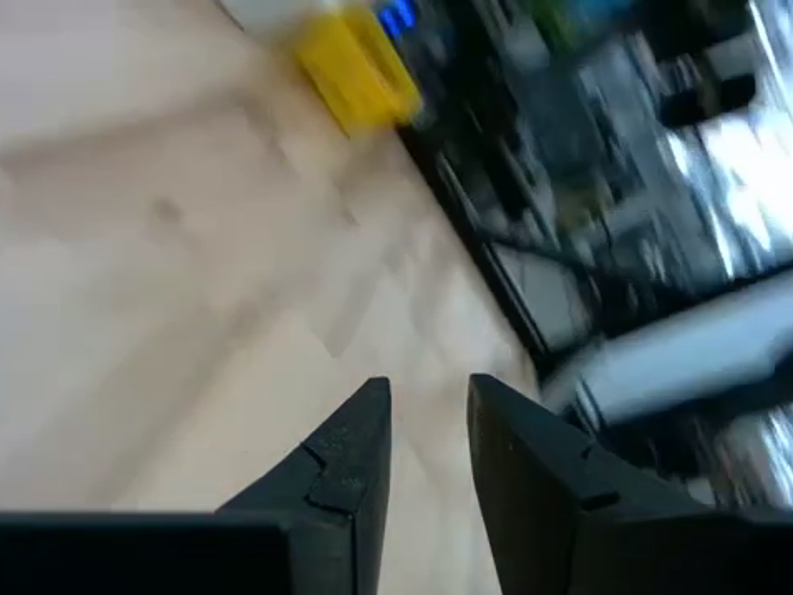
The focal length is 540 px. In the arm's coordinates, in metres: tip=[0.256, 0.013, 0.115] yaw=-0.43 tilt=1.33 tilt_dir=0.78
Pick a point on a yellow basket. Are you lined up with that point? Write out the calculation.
Yellow basket: pixel (345, 50)
Spot straight below the gripper: (50, 547)
Error right in the picture: about 0.047 m
Error up in the picture: about 0.438 m
Picture right, in the arm's axes = (cos(yaw), sin(yaw)) = (cos(-0.43), sin(-0.43)) = (0.909, -0.417)
Picture up, in the arm's axes = (-sin(yaw), cos(yaw)) = (0.417, 0.909)
Move = error right * picture right + error up * picture up = 0.047 * (0.909, -0.417) + 0.438 * (0.417, 0.909) = (0.225, 0.379) m
New position = tip + move = (0.256, 0.013) + (0.225, 0.379) = (0.481, 0.392) m
Length of the move = sqrt(0.225^2 + 0.379^2) = 0.441 m
Lined up (within 0.02 m)? 0.441 >= 0.02, so no
